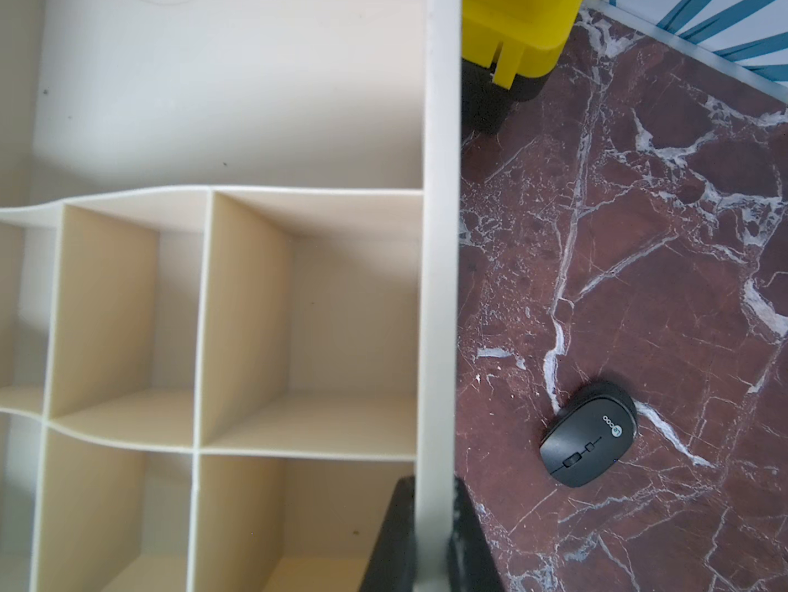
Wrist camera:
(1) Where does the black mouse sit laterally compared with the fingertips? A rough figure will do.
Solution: Right 144 mm
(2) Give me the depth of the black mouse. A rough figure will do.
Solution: About 335 mm
